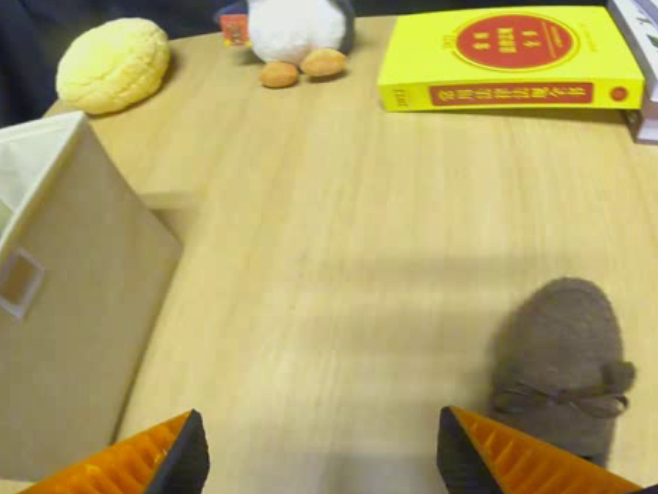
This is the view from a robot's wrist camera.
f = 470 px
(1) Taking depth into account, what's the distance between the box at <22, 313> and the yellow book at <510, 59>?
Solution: 0.474 meters
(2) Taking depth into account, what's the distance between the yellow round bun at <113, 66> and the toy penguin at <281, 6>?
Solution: 0.236 meters
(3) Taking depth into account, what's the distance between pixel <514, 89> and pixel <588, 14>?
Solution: 0.186 meters
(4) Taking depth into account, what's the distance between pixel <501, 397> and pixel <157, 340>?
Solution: 0.268 meters
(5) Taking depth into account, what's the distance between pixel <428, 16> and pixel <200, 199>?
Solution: 0.373 meters
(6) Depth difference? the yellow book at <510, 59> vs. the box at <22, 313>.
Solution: 0.177 meters
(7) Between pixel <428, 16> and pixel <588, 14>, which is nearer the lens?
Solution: pixel <588, 14>
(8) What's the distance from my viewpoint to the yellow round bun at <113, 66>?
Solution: 0.516 meters
